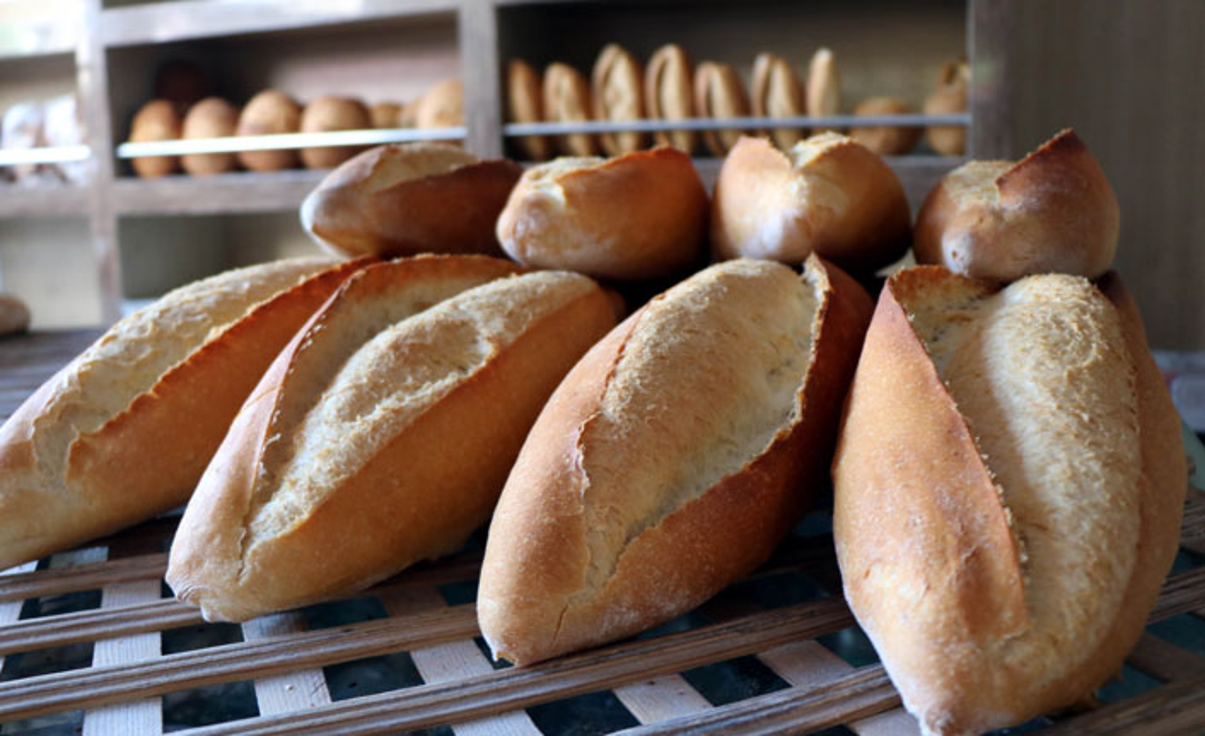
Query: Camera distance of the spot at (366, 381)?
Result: 0.670 m.
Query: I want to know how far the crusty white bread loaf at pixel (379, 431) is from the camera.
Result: 0.643 m.
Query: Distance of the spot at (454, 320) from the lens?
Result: 0.707 m.
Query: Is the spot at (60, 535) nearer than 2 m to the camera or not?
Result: Yes.
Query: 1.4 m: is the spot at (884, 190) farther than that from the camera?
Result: No.
